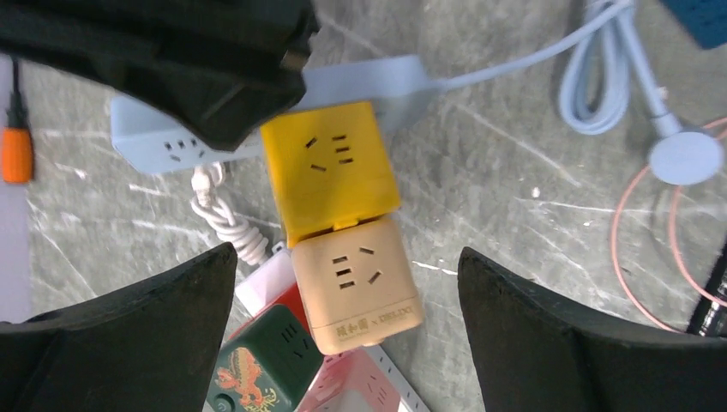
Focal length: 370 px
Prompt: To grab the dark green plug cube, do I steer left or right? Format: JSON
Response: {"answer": "left"}

